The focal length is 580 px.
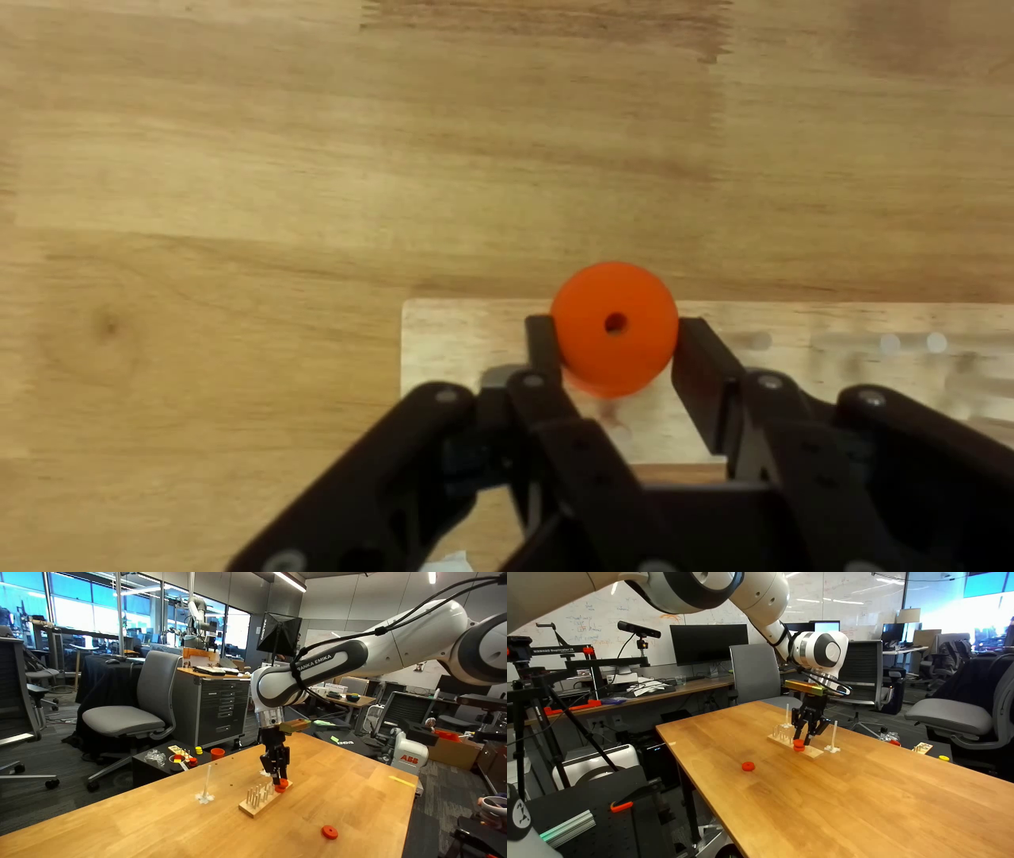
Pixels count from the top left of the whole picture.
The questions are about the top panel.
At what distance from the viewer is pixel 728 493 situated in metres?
0.095

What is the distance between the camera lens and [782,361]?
0.197 meters

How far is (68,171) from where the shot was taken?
19.7 centimetres

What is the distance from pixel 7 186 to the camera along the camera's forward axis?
19.5 centimetres

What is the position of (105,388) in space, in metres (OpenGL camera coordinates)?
(-0.133, -0.033, -0.192)

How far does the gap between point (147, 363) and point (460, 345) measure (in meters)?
0.104

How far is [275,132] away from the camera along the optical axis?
0.663ft

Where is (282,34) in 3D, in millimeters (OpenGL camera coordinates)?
(-80, 90, -205)

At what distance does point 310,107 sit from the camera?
8.02 inches

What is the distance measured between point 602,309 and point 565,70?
9.8cm

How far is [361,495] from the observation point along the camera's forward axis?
3.58 inches

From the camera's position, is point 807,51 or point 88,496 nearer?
point 88,496

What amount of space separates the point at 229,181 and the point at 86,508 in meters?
0.116

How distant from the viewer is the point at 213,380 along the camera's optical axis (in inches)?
7.65

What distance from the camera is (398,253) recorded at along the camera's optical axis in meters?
0.202

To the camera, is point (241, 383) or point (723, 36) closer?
point (241, 383)

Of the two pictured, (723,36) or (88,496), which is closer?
(88,496)

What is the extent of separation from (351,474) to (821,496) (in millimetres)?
72

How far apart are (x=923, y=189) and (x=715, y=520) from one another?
191 mm

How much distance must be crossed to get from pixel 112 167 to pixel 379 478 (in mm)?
170

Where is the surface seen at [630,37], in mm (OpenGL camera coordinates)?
(44, 92, -214)
